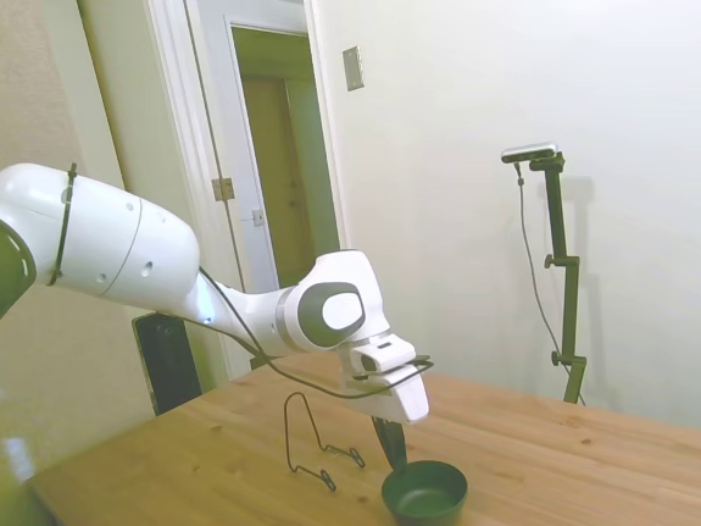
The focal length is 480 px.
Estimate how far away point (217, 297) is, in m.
0.638
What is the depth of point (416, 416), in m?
0.648
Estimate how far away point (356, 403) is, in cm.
77.3
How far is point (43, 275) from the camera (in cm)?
42.5
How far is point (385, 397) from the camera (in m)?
0.683
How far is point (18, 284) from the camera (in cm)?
37.9
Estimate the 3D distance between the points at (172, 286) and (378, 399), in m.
0.342
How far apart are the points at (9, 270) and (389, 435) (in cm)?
51.7
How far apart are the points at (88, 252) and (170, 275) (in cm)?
7.4
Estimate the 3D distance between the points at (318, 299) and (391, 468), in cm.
30.8
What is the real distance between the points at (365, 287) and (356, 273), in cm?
2.3
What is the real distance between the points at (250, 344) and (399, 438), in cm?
26.0
